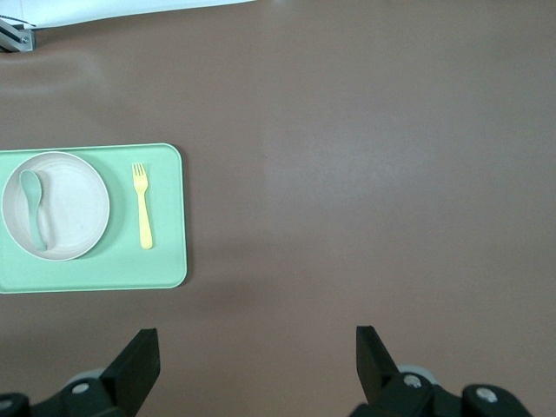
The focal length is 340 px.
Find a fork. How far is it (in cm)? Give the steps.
Pixel: (140, 175)
Opposite edges: (138, 164), (148, 248)
Span in the image = √((148 - 138)² + (248 - 164)²) = 85 px
Physical span ≈ 15.7 cm
Depth = focal length · physical span / span in the image = 340 · 15.7 / 85 = 62.8 cm
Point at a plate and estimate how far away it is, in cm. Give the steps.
Pixel: (74, 208)
Opposite edges: (55, 151), (55, 260)
Span in the image = 260 - 151 = 109 px
Physical span ≈ 20.1 cm
Depth = focal length · physical span / span in the image = 340 · 20.1 / 109 = 62.7 cm
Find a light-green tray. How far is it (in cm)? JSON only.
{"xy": [116, 264], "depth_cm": 62.1}
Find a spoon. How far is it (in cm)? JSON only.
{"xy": [29, 182], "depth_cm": 61.3}
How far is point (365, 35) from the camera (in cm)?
59.9
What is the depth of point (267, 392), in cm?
62.3
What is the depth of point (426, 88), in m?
0.598
